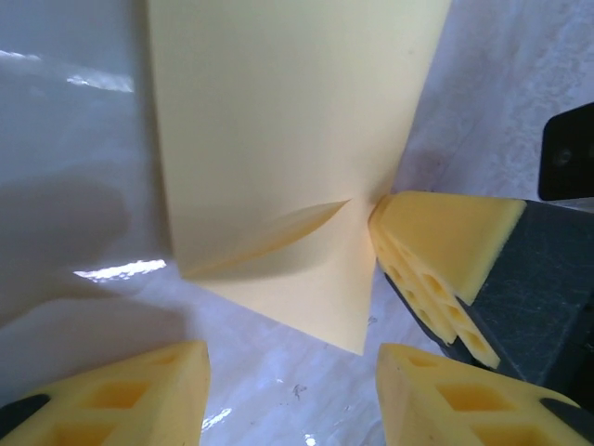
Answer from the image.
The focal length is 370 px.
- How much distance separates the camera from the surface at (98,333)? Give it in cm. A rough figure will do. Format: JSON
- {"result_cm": 8}
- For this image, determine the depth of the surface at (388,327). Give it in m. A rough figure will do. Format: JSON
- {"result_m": 0.22}
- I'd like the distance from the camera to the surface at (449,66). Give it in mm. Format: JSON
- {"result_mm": 140}
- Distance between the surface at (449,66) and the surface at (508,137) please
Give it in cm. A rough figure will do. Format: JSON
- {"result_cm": 13}
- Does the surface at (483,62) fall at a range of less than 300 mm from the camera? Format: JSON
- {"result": true}
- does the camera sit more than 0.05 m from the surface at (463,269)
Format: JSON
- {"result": true}
